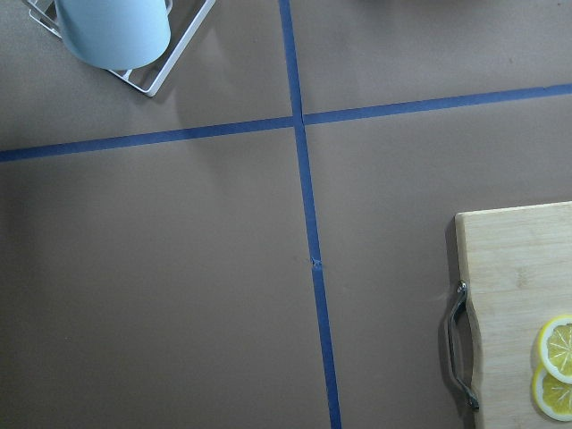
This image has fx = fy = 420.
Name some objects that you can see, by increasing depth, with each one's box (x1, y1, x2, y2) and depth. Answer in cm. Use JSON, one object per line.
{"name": "light blue mug", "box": [55, 0, 172, 70], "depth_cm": 27.4}
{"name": "lemon slice", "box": [538, 315, 572, 383], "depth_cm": 37.0}
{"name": "lemon slice", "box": [532, 365, 572, 421], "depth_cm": 37.0}
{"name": "wooden cutting board", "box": [456, 202, 572, 429], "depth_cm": 37.5}
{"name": "white wire rack", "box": [22, 0, 215, 97], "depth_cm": 39.0}

